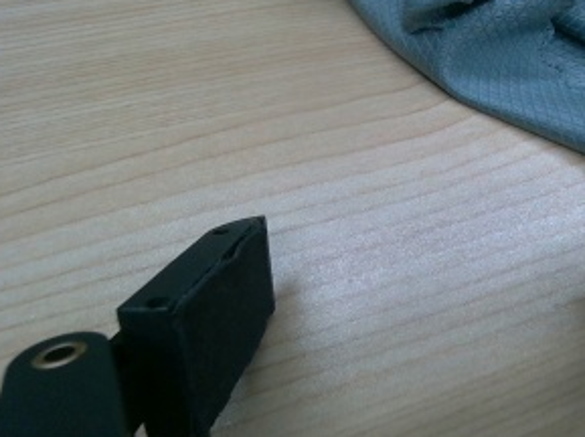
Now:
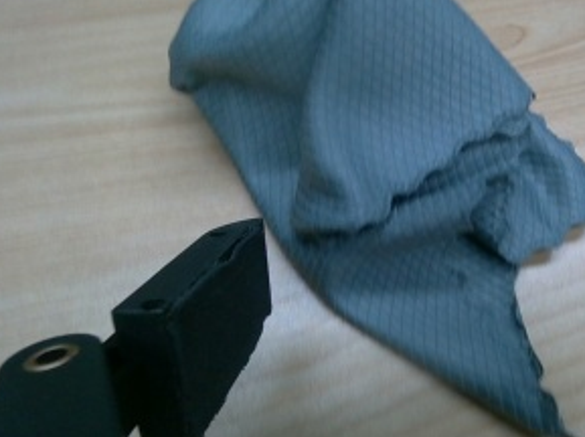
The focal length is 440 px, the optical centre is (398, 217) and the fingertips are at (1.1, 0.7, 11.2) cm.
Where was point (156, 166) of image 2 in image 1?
out of view
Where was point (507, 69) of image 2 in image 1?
out of view
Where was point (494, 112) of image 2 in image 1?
out of view
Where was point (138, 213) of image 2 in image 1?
[260, 31]
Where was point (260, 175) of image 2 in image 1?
out of view
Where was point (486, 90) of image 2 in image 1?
out of view
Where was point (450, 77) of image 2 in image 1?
out of view
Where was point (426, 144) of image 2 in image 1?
out of view
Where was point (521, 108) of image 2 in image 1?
out of view
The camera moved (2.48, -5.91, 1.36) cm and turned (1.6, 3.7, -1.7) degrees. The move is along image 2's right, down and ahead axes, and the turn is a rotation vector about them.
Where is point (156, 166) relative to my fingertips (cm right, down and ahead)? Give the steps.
Same point in image 1: out of view, so can't triangulate
Depth ~ 14.1 cm
Right of the camera = (x - centre x) * depth / focal length = (156 - 398) * 14.1 / 440 = -7.8 cm
Down from the camera = (y - centre y) * depth / focal length = (166 - 217) * 14.1 / 440 = -1.6 cm
From the fingertips = (right, down, depth) - fingertips = (-7.8, -1.6, 14.1) - (1.1, 0.7, 11.2) = (-8.9, -2.3, 2.9) cm
Would the fingertips close on that exact spot? no
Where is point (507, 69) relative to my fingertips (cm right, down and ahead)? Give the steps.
Same point in image 1: out of view, so can't triangulate
Depth ~ 12.5 cm
Right of the camera = (x - centre x) * depth / focal length = (507 - 398) * 12.5 / 440 = 3.1 cm
Down from the camera = (y - centre y) * depth / focal length = (69 - 217) * 12.5 / 440 = -4.2 cm
From the fingertips = (right, down, depth) - fingertips = (3.1, -4.2, 12.5) - (1.1, 0.7, 11.2) = (2.0, -4.9, 1.3) cm
Would the fingertips close on that exact spot? no
